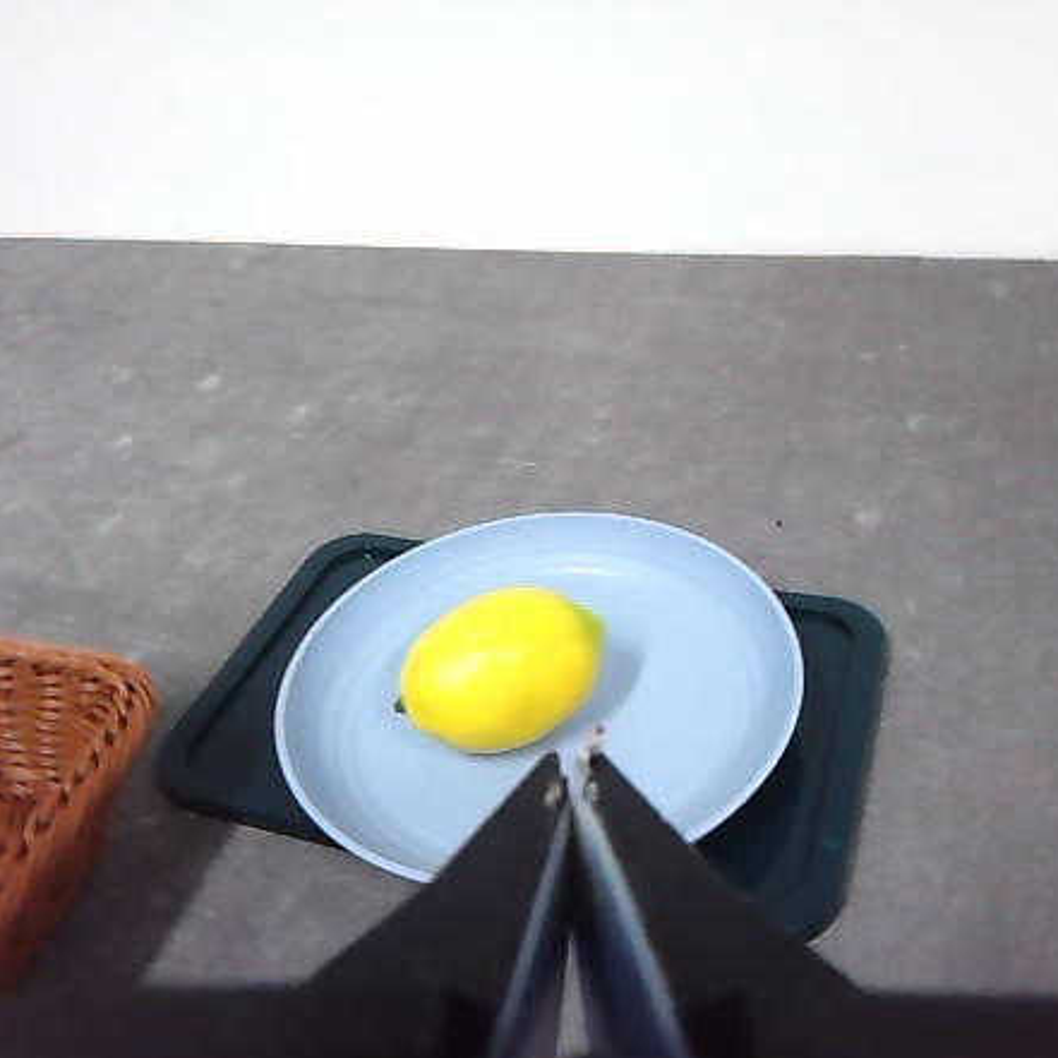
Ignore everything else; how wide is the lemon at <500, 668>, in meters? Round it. About 0.07 meters, judging by the image.
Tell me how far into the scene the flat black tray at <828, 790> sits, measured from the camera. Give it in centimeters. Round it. 39 centimeters or so.
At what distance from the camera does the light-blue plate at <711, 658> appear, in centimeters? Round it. 43 centimeters, roughly.
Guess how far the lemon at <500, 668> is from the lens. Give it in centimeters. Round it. Around 38 centimeters.
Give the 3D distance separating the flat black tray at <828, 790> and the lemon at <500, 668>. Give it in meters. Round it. Roughly 0.13 meters in a straight line.
